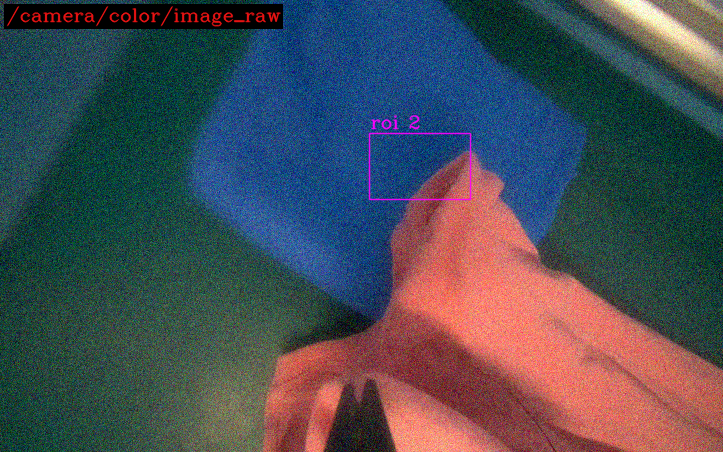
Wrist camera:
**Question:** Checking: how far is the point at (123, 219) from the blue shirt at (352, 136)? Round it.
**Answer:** 20 cm

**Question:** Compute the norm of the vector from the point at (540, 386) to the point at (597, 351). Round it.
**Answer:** 5 cm

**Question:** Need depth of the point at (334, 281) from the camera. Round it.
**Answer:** 19 cm

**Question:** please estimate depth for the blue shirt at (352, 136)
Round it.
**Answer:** 18 cm

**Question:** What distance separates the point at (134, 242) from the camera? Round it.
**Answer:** 21 cm

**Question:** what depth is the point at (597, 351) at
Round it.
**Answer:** 19 cm

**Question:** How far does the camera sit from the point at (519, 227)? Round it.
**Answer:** 16 cm

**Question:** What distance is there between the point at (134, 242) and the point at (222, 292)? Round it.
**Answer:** 8 cm

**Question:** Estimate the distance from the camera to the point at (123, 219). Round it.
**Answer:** 21 cm

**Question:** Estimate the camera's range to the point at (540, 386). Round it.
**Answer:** 18 cm

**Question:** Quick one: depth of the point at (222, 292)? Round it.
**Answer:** 22 cm

